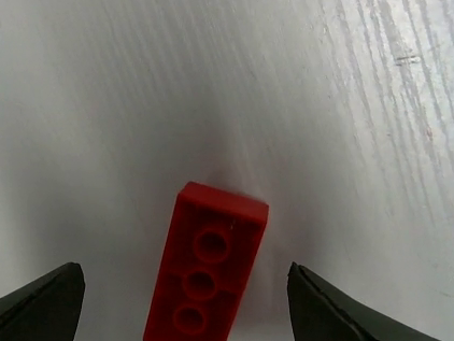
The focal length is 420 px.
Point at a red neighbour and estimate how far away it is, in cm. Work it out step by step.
Location: (217, 226)
Opposite edges: (162, 258), (245, 285)
Span in the image = √((245 - 162)² + (285 - 258)²) = 87 px
Actual span ≈ 3.1 cm
Distance from the camera = focal length × actual span / span in the image = 420 × 3.1 / 87 = 15.0 cm
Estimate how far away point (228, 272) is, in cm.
15.0
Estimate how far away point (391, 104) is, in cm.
14.0
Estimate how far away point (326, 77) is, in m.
0.141
